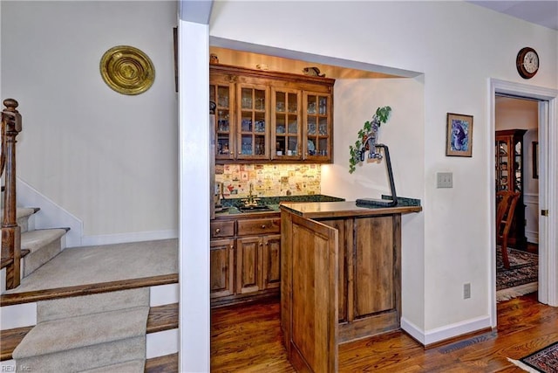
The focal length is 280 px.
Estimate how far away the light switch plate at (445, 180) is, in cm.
229.1
